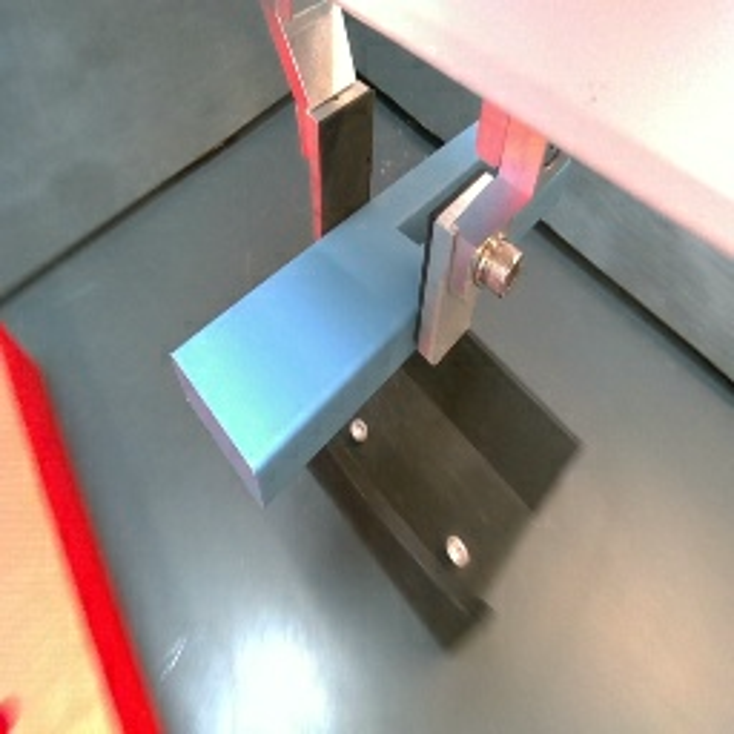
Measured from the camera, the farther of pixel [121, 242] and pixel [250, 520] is pixel [121, 242].
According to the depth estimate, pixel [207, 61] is 365 mm from the camera.
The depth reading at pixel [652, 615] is 240 mm.
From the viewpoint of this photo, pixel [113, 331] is 310 mm away.
